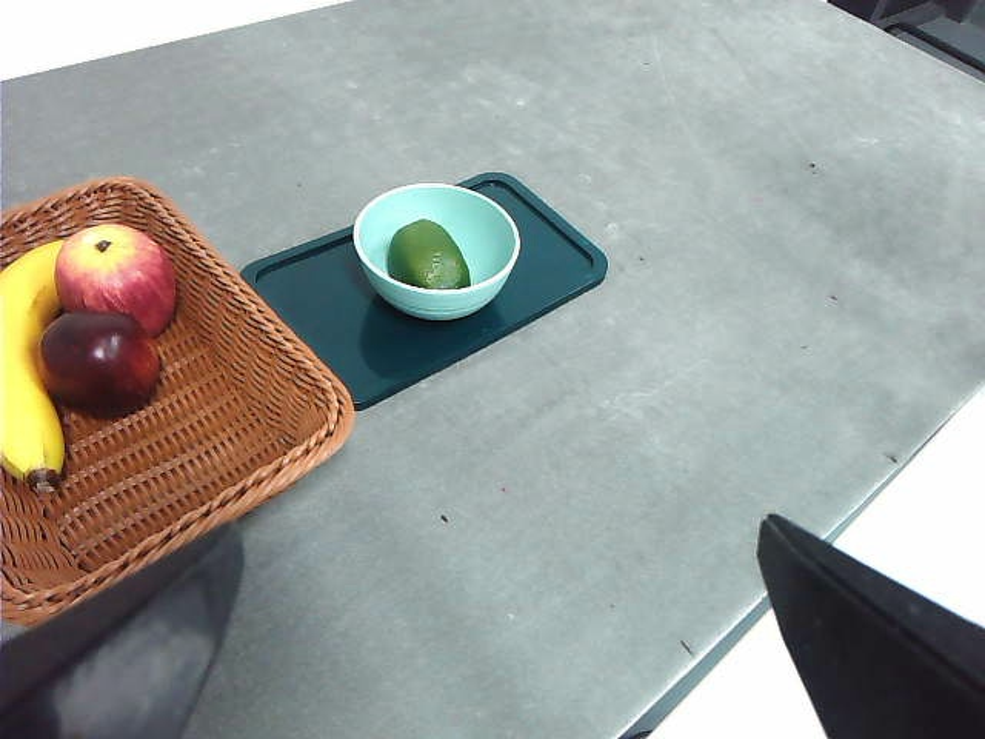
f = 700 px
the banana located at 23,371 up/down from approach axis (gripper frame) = 7.4 cm down
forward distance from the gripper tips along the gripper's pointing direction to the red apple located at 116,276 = 32.0 cm
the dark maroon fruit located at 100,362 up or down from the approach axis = down
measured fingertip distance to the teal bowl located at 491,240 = 43.4 cm
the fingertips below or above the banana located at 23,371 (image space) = below
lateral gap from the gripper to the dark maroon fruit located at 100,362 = 23.2 cm left
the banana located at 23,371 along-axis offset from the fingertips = 28.0 cm
